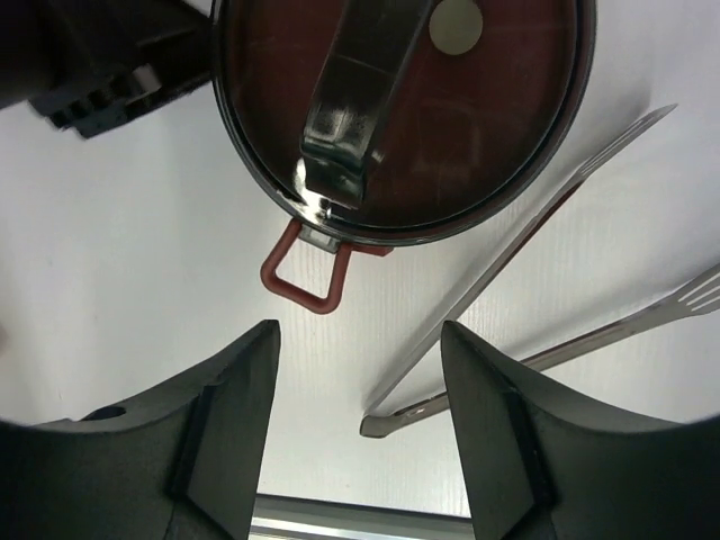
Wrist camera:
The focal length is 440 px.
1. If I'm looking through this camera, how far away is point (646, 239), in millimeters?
266
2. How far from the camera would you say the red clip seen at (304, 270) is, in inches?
12
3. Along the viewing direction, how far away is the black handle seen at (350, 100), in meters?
0.13
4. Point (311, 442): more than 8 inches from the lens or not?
yes
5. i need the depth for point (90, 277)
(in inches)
13
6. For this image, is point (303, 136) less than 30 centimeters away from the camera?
yes
